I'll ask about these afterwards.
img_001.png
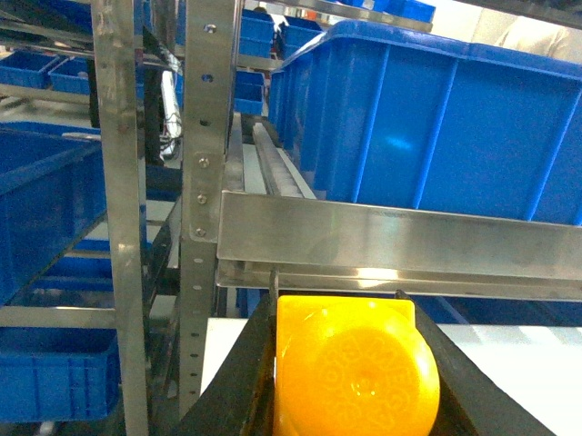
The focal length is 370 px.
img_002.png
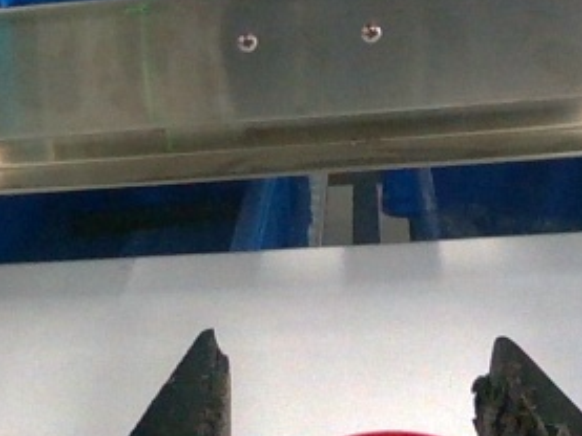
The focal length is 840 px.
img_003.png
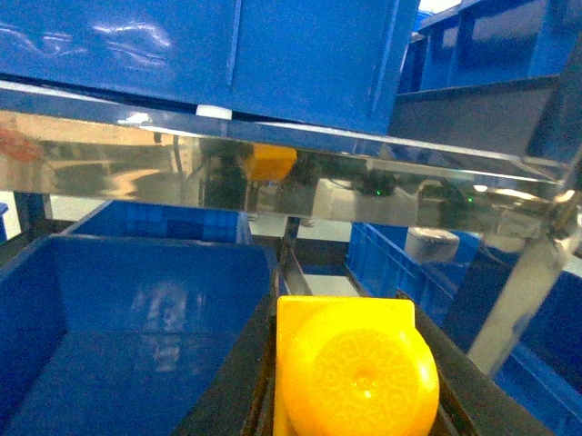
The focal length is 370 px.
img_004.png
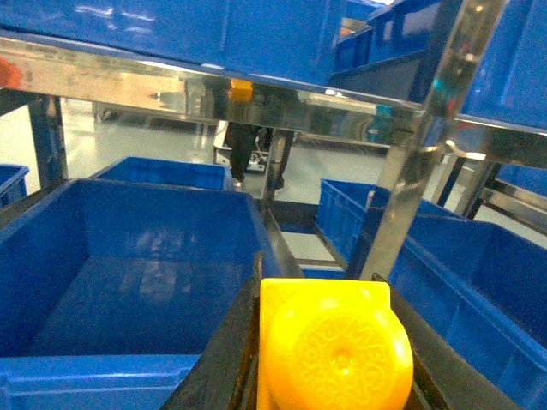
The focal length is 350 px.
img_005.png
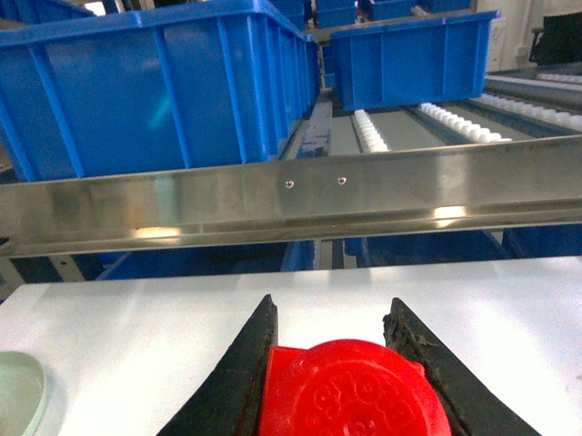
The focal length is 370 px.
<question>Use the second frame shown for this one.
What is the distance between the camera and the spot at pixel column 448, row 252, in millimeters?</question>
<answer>Maybe 486 millimeters.</answer>
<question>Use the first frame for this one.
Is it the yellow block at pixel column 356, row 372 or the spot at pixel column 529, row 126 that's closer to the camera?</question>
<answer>The nearer one is the yellow block at pixel column 356, row 372.</answer>
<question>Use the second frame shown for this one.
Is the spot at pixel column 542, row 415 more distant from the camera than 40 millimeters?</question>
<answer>Yep</answer>
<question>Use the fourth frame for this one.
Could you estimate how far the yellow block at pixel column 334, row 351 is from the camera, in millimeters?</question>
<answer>64 millimeters from the camera.</answer>
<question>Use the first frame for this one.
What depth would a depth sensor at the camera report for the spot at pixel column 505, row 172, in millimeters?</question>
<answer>I'd say 363 millimeters.</answer>
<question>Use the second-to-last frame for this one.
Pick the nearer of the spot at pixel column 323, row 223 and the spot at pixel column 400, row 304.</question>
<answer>The spot at pixel column 400, row 304, by the look of it.</answer>
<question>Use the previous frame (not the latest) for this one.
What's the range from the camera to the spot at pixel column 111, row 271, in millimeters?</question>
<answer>About 690 millimeters from the camera.</answer>
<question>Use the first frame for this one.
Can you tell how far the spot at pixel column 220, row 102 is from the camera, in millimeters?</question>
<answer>It's roughly 378 millimeters from the lens.</answer>
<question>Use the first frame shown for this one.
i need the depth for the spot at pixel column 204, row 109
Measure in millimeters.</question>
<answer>Roughly 377 millimeters.</answer>
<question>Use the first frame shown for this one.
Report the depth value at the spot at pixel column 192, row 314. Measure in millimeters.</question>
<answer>Around 467 millimeters.</answer>
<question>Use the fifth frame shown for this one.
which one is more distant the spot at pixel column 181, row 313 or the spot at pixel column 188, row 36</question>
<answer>The spot at pixel column 181, row 313.</answer>
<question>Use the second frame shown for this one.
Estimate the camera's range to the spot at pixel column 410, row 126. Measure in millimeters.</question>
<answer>Estimated at 405 millimeters.</answer>
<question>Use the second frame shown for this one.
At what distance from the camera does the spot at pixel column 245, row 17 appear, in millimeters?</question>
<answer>It's 375 millimeters away.</answer>
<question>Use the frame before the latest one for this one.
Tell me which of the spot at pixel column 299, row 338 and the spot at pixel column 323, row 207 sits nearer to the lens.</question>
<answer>Going with the spot at pixel column 299, row 338.</answer>
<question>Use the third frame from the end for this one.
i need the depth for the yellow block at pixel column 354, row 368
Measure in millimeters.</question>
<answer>Somewhere near 65 millimeters.</answer>
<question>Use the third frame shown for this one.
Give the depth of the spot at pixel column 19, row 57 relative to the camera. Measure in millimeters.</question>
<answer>The camera is 220 millimeters from the spot at pixel column 19, row 57.</answer>
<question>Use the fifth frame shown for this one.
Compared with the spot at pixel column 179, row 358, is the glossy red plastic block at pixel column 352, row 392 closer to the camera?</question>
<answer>Yep</answer>
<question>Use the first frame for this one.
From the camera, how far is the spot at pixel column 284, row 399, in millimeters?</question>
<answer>66 millimeters, roughly.</answer>
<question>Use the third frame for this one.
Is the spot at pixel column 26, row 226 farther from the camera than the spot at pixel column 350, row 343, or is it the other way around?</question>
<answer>The spot at pixel column 26, row 226, it's more distant.</answer>
